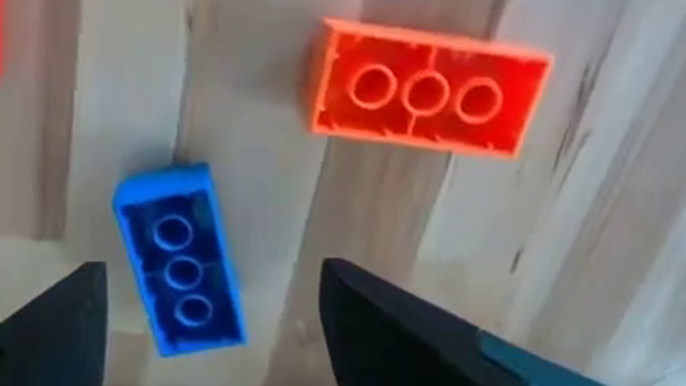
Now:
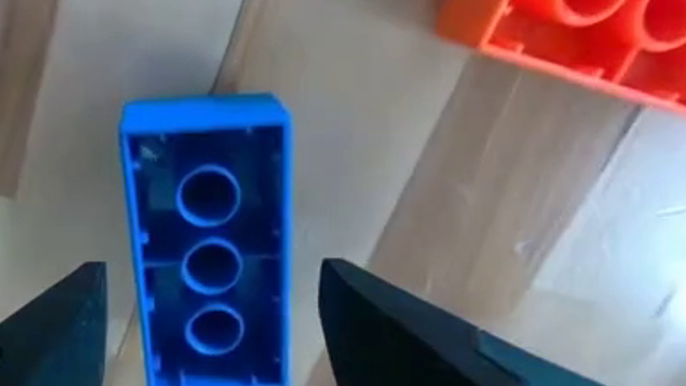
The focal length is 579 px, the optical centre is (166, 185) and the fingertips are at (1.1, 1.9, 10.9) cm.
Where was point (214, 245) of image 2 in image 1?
[182, 260]
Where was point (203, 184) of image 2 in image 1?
[168, 226]
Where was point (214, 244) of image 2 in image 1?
[182, 260]
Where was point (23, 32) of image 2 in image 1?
[54, 143]
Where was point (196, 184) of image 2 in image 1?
[164, 226]
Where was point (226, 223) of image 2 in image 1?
[186, 246]
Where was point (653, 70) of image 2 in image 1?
[430, 125]
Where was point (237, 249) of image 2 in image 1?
[196, 261]
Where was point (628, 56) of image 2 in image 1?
[411, 119]
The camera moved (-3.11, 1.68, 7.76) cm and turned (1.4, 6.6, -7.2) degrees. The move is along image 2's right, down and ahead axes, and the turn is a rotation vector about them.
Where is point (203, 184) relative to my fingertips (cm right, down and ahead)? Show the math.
Same point in image 1: (168, 226)
Lens distortion: small
Without the rotation = (168, 226) rotated by (-1.4, -6.6, 7.2) degrees = (95, 236)
Shift in x = 95 - 203 = -108 px
Pixels from centre = 95 - 166 = -71 px
Depth = (focal length * move right - pixels from centre * move ahead) / shift = (579 * (-3.11) - (-71) * 7.76) / (-108) = (-1800.69 - (-550.96)) / (-108) = -1249.73 / (-108) = 11.6 cm
Right of the camera = (x - centre x) * depth / focal length = (203 - 166) * 11.6 / 579 = 0.7 cm
Down from the camera = (y - centre y) * depth / focal length = (184 - 185) * 11.6 / 579 = 0.0 cm
From the fingertips = (right, down, depth) - fingertips = (0.7, 0.0, 11.6) - (1.1, 1.9, 10.9) = (-0.4, -1.9, 0.7) cm
Would closing now pinch that exact spot? maybe
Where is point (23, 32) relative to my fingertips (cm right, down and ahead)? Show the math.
Same point in image 1: (54, 143)
Lens distortion: small
Without the rotation = (54, 143) rotated by (-1.4, -6.6, 7.2) degrees = (-11, 138)
Shift in y = 138 - 32 = 106 px
Pixels from centre = 138 - 185 = -47 px
Depth = (focal length * move down - pixels from centre * move ahead) / shift = (579 * 1.68 - (-47) * 7.76) / 106 = (972.72 - (-364.72)) / 106 = 1337.44 / 106 = 12.6 cm
Right of the camera = (x - centre x) * depth / focal length = (23 - 166) * 12.6 / 579 = -3.1 cm
Down from the camera = (y - centre y) * depth / focal length = (32 - 185) * 12.6 / 579 = -3.3 cm
From the fingertips = (right, down, depth) - fingertips = (-3.1, -3.3, 12.6) - (1.1, 1.9, 10.9) = (-4.2, -5.2, 1.7) cm
Would closing now pinch that exact spot? no
